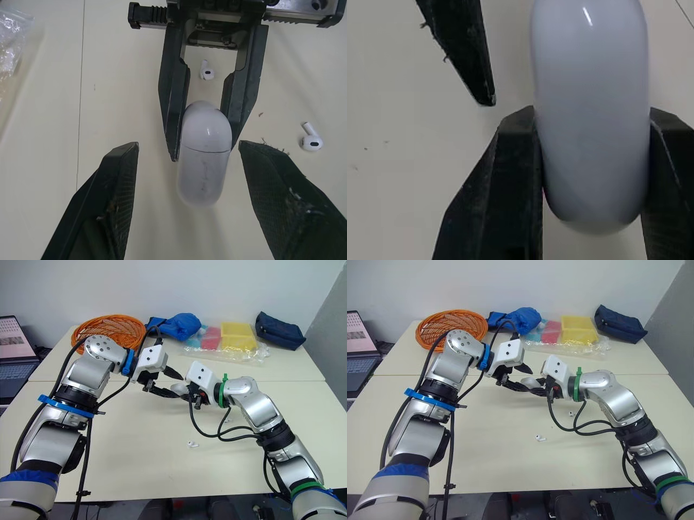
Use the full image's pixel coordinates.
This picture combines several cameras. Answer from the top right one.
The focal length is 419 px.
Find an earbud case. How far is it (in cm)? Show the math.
Position in the image: (589, 96)
Edge pixels: (534, 96), (648, 94)
Size in the image = √((648 − 534)² + (96 − 94)²) = 114 px
Real size ≈ 2.1 cm
Depth = focal length × real size ÷ size in the image = 419 × 2.1 ÷ 114 = 7.7 cm
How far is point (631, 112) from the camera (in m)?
0.07
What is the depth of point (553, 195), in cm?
7.8
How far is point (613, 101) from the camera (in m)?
0.07
